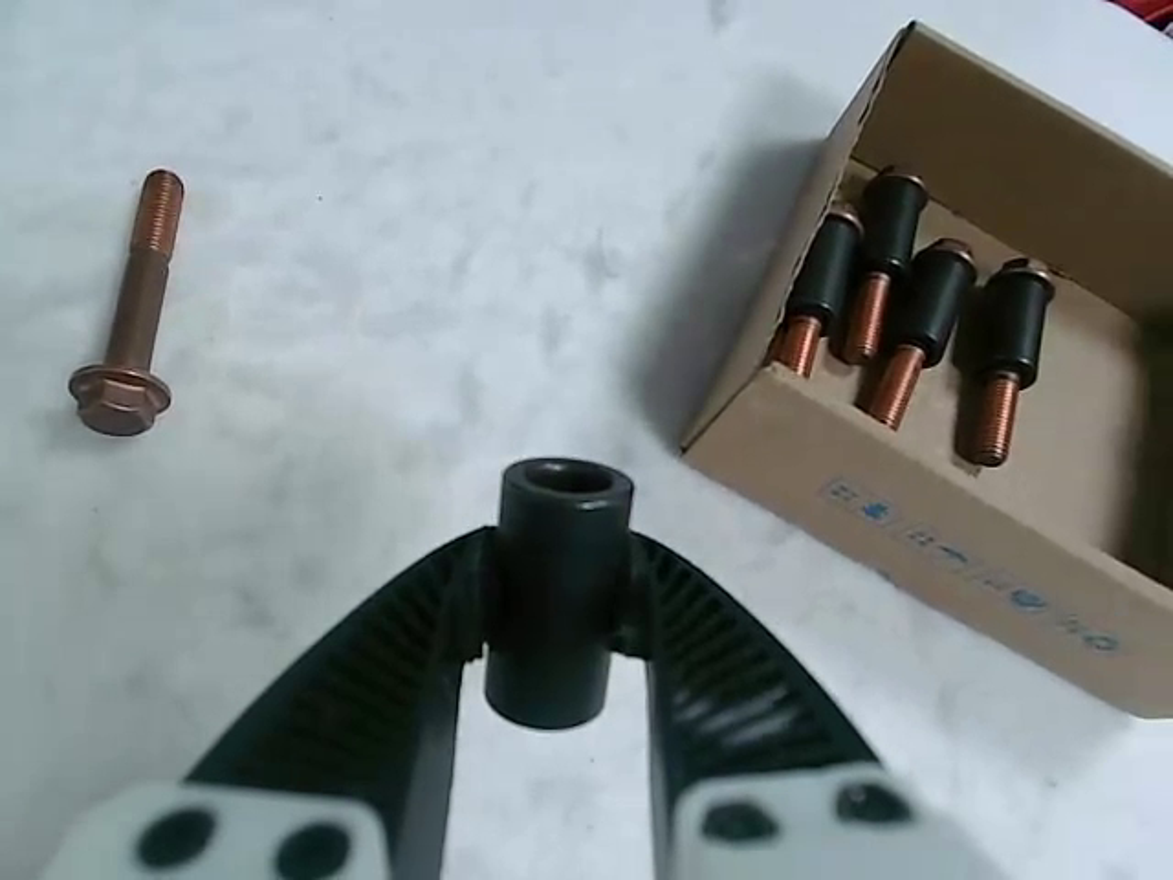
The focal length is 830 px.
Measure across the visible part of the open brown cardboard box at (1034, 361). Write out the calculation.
True size ≈ 14.6 cm
Endpoints: (908, 591), (1148, 156)
Size in the image = √((1148 - 908)² + (591 - 156)²) = 497 px
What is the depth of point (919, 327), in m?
0.240
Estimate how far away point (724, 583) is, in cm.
22.0
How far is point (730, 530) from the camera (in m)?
0.225
